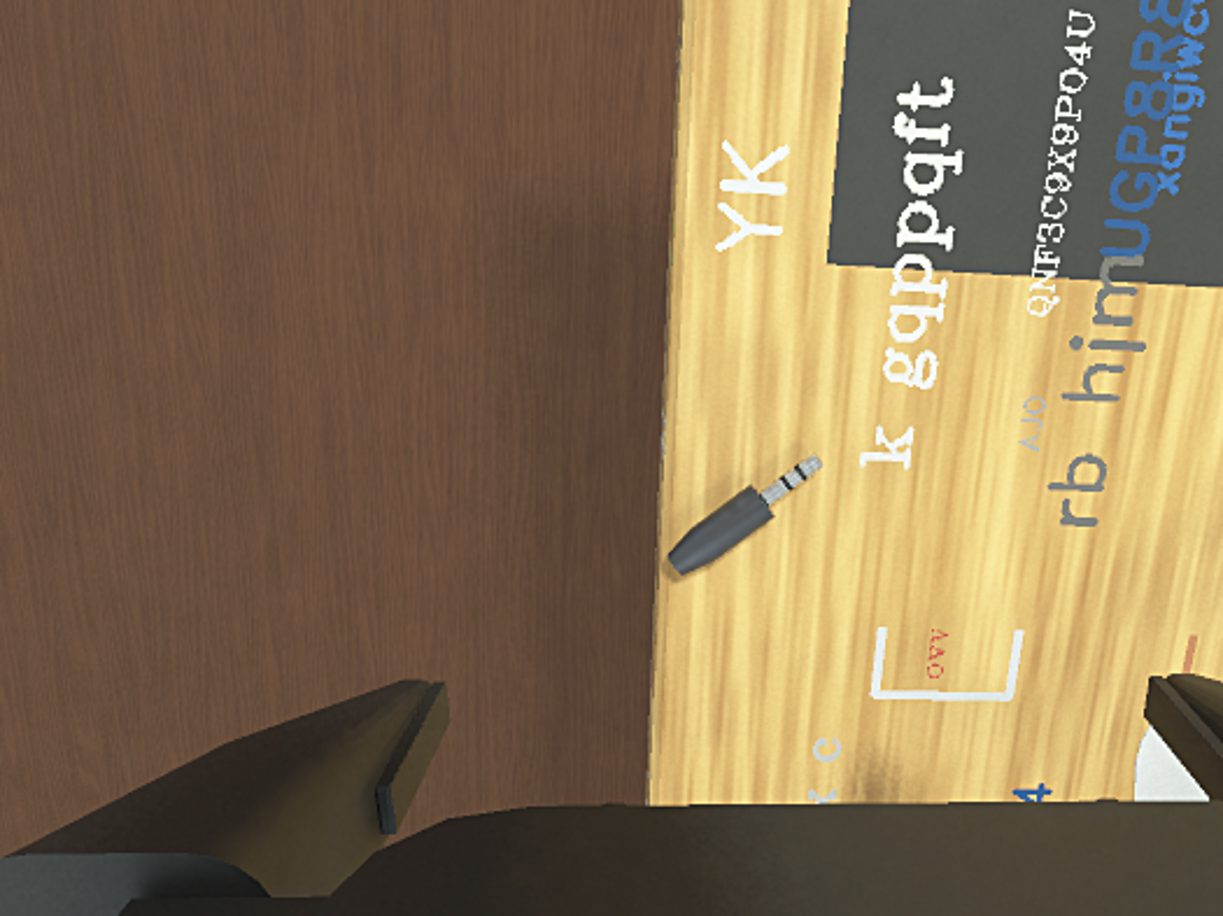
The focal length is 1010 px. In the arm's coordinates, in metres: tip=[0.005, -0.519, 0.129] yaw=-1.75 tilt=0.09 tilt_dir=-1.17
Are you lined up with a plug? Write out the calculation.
Plug: at (737, 520)
Going straight down, the gripper lands at: (734, 518)
Gap right in the picture: about 0.001 m
Gap up in the picture: about 0.000 m
Picture right, in the arm's axes = (cos(yaw), sin(yaw)) = (cos(-1.75), sin(-1.75)) = (-0.178, -0.984)
Picture up, in the arm's axes = (-sin(yaw), cos(yaw)) = (0.984, -0.178)
Move = gap right * picture right + gap up * picture up = 0.001 * (-0.178, -0.984) + 0.000 * (0.984, -0.178) = (0.000, -0.001) m
Goal = tip + move = (0.005, -0.519) + (0.000, -0.001) = (0.005, -0.520) m
Length of the move = sqrt(0.000^2 + (-0.001)^2) = 0.001 m
Lined up (within 0.02 m)? 0.001 < 0.02, so yes
